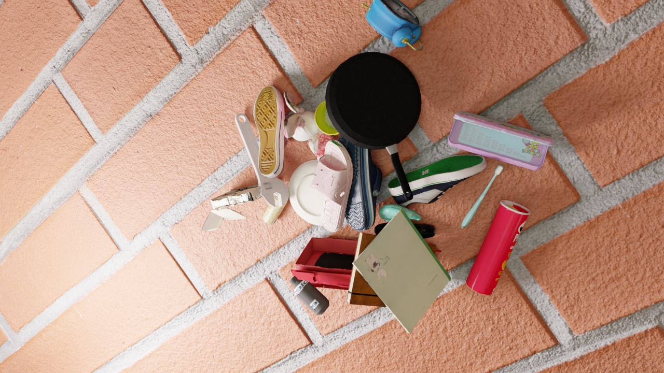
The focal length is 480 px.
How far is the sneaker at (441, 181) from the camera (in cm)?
112.6
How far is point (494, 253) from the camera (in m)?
1.083
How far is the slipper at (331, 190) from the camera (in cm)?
115.8
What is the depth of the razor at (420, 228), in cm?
119.8
